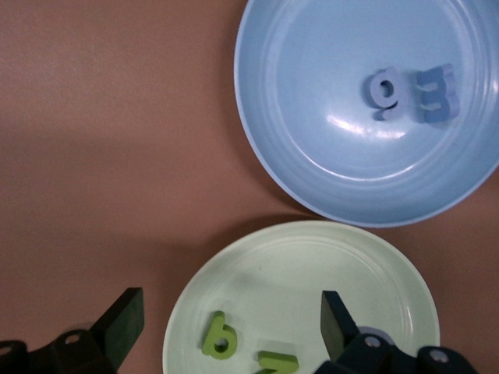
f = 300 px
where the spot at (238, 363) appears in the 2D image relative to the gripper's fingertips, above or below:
below
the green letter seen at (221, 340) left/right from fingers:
1.3 cm to the left
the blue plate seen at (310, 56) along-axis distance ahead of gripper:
5.6 cm
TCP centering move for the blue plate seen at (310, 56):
5.1 cm to the right; 15.0 cm up
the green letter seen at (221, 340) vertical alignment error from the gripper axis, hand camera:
5.7 cm down
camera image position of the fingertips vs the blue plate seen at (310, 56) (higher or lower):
lower
